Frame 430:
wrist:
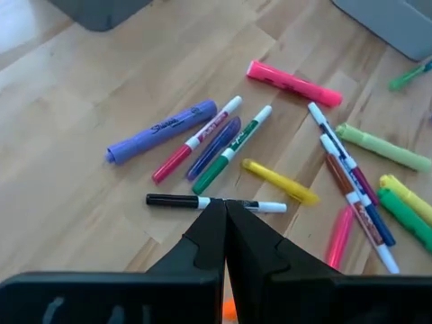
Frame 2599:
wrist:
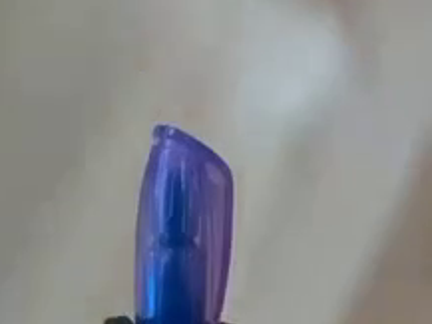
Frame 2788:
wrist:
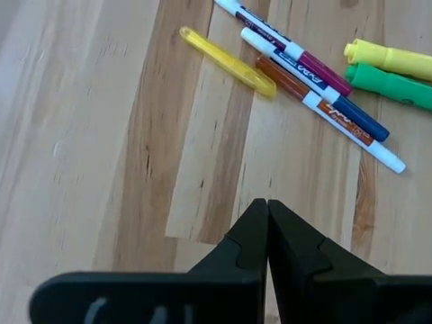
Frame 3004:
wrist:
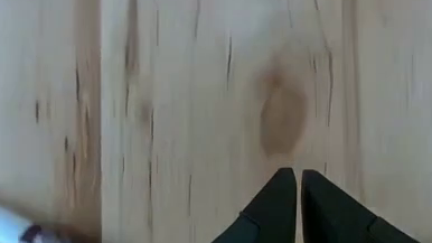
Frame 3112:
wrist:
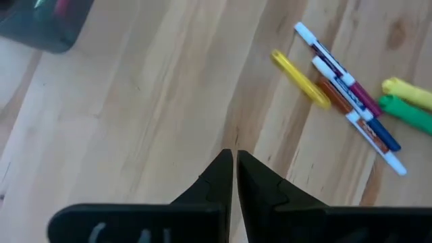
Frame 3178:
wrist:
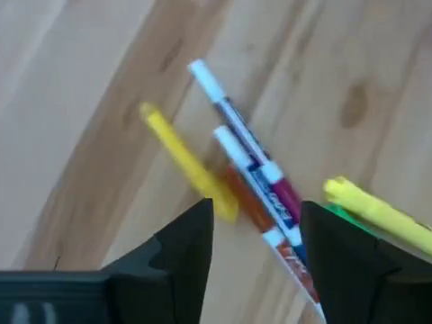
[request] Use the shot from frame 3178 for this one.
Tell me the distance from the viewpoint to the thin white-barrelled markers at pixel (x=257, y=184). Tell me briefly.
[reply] The range from the camera to the thin white-barrelled markers at pixel (x=257, y=184) is 18.3cm.
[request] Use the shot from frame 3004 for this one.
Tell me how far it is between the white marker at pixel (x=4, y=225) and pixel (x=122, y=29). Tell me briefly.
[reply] The estimated distance from pixel (x=122, y=29) to the white marker at pixel (x=4, y=225) is 7.7cm.
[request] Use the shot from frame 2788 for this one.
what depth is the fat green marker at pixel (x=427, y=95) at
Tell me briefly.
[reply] In camera coordinates, the fat green marker at pixel (x=427, y=95) has a depth of 20.2cm.
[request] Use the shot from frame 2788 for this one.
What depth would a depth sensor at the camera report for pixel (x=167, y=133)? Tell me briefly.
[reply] Measured from the camera, pixel (x=167, y=133) is 22.1cm away.
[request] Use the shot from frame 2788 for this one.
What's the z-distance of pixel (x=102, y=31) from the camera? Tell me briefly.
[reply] The camera sees pixel (x=102, y=31) at a depth of 23.8cm.
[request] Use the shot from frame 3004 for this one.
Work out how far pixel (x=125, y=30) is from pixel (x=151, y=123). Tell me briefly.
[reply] Pixel (x=151, y=123) lies at a distance from pixel (x=125, y=30) of about 3.5cm.
